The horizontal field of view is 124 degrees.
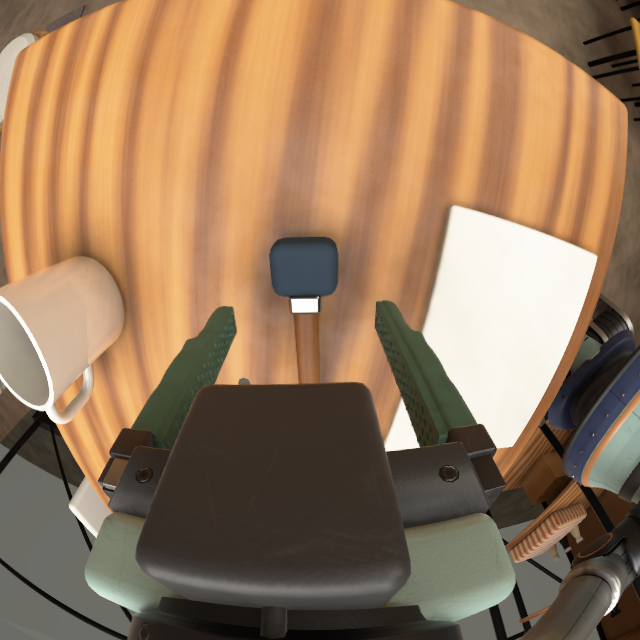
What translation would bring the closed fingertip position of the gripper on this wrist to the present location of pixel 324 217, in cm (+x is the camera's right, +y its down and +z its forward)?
(1.2, -6.2, 1.0)

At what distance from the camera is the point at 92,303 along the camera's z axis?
0.162 meters

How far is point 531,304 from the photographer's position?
7.57 inches

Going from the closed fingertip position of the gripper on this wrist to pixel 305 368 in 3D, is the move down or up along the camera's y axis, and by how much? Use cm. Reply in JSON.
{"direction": "down", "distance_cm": 3.5}

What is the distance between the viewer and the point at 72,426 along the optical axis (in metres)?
0.270

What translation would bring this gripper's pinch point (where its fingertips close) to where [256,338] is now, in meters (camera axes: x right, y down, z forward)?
(-0.038, 0.016, 0.045)

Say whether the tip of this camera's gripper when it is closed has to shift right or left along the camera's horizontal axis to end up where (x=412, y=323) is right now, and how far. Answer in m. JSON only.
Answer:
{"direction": "right", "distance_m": 0.076}

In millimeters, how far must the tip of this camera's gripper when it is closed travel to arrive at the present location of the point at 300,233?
55

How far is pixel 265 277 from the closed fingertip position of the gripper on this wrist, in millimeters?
46

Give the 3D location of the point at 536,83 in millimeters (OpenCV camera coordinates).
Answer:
(161, -176, 127)

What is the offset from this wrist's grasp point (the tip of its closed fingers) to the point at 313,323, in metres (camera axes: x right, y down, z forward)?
(0.005, 0.004, 0.016)

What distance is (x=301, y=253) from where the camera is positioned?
0.524ft

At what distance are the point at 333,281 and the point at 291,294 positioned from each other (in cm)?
2.6

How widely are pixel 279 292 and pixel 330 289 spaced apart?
0.098ft

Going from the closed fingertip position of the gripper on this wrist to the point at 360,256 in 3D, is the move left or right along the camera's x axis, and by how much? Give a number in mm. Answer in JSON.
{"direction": "right", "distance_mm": 35}

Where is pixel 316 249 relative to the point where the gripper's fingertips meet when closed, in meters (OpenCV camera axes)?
(0.007, -0.037, -0.009)

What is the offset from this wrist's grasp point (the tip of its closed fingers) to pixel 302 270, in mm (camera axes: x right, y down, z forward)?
(-1, -26, -4)

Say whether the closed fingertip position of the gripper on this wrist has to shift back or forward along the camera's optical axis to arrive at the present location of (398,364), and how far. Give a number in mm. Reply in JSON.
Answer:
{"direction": "back", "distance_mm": 50}

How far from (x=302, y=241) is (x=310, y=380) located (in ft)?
0.322

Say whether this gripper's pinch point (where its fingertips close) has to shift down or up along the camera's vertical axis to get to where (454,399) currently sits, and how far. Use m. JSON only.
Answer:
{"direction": "down", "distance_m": 0.028}
